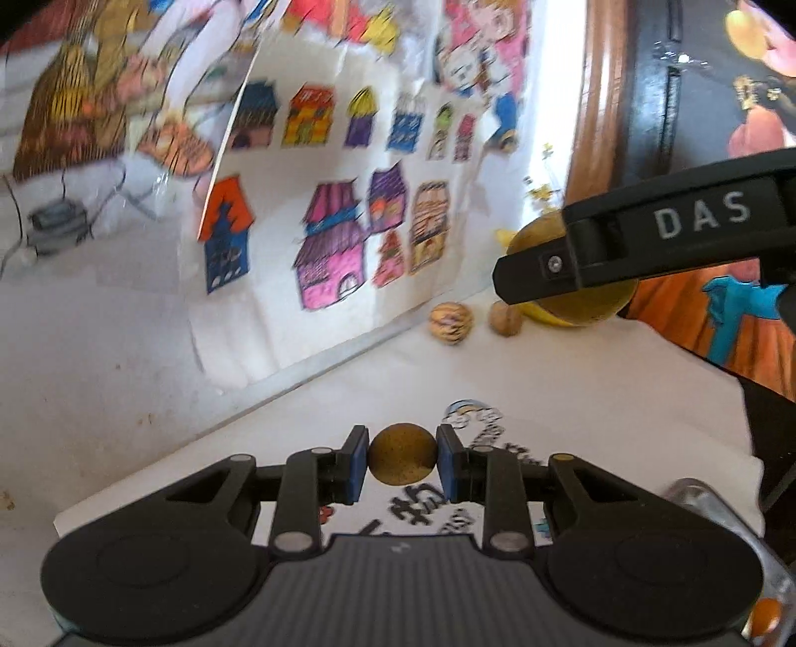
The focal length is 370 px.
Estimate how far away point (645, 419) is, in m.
0.348
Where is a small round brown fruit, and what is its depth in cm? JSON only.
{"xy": [402, 455], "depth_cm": 13.4}
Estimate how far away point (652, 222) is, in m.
0.067
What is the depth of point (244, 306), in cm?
26.0
